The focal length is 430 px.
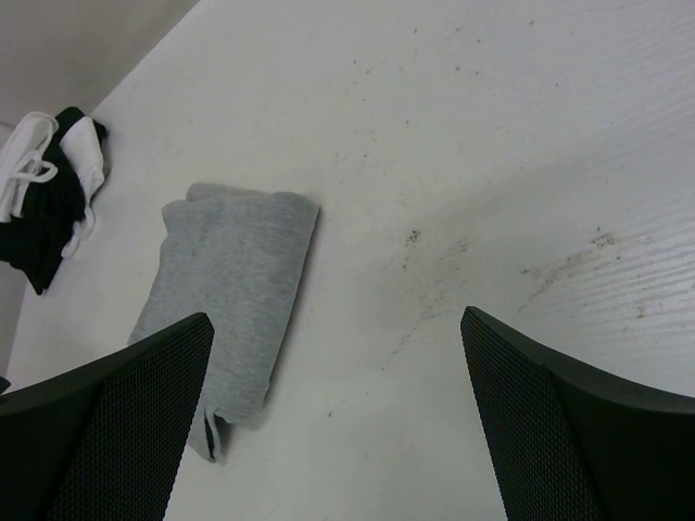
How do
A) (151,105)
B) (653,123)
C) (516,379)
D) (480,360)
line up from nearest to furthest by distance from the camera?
(516,379)
(480,360)
(653,123)
(151,105)

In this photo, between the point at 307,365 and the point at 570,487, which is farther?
the point at 307,365

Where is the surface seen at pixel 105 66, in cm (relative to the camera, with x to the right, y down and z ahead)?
(-40.3, -32.7, 69.8)

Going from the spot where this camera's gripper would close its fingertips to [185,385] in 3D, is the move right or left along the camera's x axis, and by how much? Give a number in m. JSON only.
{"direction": "left", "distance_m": 0.044}

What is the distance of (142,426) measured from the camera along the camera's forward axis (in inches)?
4.01

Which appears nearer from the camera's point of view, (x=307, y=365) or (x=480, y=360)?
(x=480, y=360)

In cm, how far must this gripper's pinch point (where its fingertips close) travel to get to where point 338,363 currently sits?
11.8

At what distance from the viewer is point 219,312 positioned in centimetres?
31.1

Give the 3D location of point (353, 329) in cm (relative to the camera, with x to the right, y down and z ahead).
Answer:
(0.2, 3.9, 25.9)

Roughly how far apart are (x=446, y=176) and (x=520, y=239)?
60mm

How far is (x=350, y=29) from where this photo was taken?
0.337 metres

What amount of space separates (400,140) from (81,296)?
475 millimetres

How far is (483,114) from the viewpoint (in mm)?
241

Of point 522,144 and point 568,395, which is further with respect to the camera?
point 522,144

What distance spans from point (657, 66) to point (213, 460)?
33.8 centimetres

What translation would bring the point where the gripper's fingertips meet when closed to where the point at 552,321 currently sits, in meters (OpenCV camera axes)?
(0.096, 0.007, 0.042)

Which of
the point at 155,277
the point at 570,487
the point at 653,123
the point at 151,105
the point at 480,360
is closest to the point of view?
the point at 570,487

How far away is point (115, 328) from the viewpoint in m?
0.457

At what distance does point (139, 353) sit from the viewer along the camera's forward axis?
0.105 m

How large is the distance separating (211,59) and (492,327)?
1.576 feet

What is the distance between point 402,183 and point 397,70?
88 mm

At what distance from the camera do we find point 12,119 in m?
0.807

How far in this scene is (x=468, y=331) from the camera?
0.483 ft

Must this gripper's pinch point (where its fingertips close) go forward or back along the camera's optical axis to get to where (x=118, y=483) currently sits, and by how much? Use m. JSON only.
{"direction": "back", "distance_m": 0.057}

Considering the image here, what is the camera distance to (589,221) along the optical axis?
192 millimetres

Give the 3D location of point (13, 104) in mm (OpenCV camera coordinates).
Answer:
(-611, -290, 768)

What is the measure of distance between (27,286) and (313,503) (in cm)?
68.6
